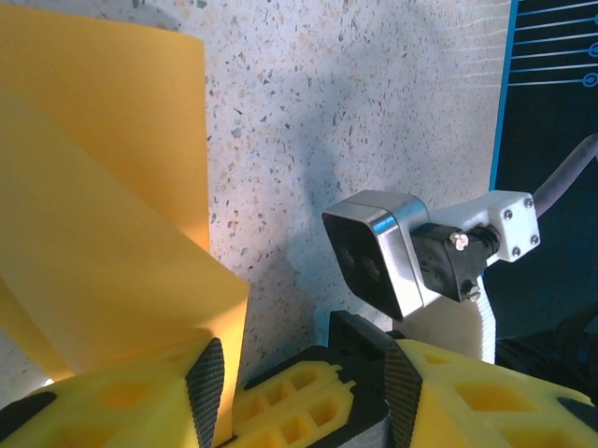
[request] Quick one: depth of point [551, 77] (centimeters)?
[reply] ~49.9 centimeters.
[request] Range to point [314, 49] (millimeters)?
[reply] ~152 millimeters.
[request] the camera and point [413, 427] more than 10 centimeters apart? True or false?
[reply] False.
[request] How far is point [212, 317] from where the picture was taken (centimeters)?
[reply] ~9.0 centimeters.
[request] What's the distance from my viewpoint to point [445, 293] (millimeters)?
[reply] ~120 millimeters.
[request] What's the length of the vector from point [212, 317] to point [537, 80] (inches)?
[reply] ~23.5 inches.
